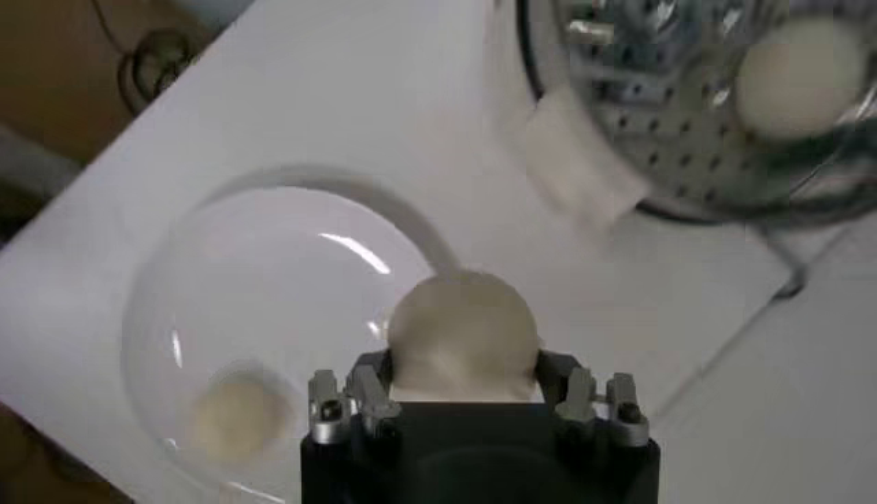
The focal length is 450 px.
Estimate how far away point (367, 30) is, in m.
0.429
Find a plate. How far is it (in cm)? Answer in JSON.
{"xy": [276, 278], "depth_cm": 44.7}
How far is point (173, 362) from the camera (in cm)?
44.4
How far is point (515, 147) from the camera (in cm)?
45.9
